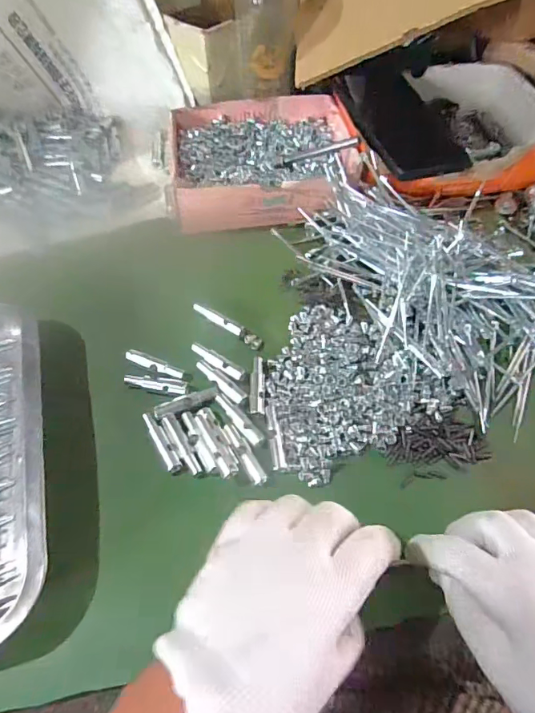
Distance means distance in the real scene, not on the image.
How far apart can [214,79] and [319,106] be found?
12.2 centimetres

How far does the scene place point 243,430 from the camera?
1.158 ft

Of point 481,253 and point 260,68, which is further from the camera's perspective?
point 260,68

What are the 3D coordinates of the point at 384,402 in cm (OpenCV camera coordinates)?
(9.0, 3.5, 36.4)

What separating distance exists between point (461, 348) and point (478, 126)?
300 millimetres

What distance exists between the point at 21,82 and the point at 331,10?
13.14 inches

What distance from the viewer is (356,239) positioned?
1.386 feet

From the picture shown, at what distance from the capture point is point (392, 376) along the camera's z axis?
0.375 meters

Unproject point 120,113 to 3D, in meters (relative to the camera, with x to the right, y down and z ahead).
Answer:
(-0.177, -0.292, 0.568)

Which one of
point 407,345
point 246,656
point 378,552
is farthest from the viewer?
point 407,345

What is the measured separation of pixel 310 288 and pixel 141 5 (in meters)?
0.355

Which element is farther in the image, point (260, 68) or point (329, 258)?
point (260, 68)

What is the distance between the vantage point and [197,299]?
1.586 ft

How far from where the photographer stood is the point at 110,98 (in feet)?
1.833

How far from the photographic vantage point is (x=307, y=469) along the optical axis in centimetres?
34.1

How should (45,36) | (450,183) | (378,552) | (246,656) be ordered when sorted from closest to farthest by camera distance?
1. (246,656)
2. (378,552)
3. (450,183)
4. (45,36)

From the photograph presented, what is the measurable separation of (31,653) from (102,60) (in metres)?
0.571

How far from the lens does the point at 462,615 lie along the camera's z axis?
26.6 cm

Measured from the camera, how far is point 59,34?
0.506m

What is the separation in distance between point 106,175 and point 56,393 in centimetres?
27.4

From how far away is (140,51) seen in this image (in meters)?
0.523

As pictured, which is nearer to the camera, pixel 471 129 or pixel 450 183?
pixel 450 183

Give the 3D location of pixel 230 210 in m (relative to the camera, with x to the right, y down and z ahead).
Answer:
(-0.035, -0.139, 0.451)
